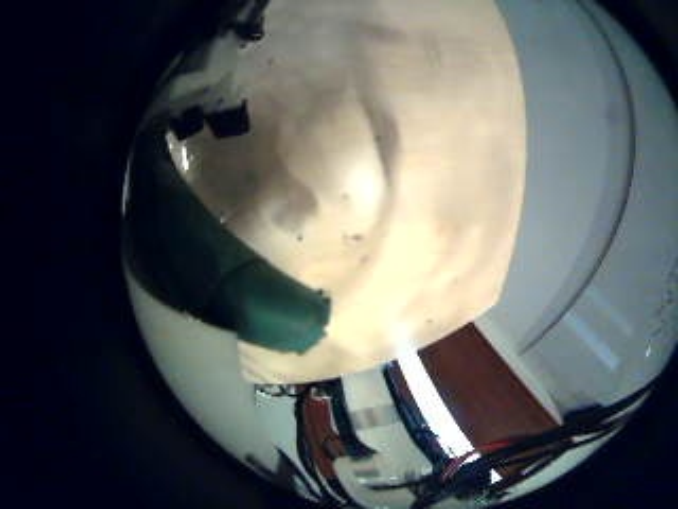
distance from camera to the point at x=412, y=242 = 6 in
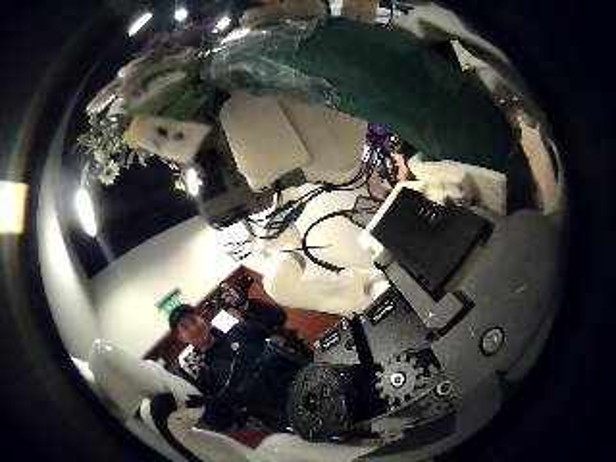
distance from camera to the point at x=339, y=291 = 15 in
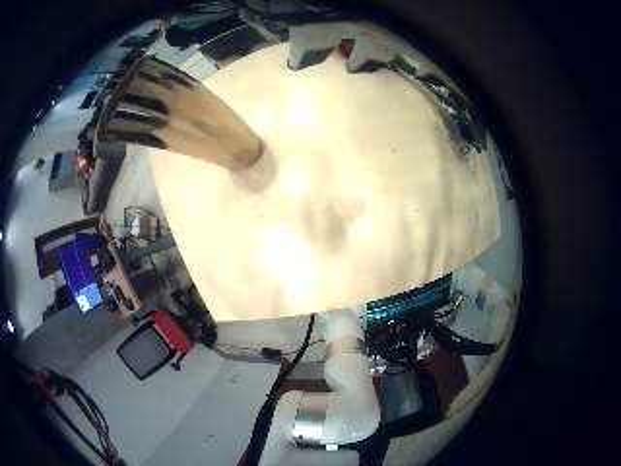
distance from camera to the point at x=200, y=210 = 15 in
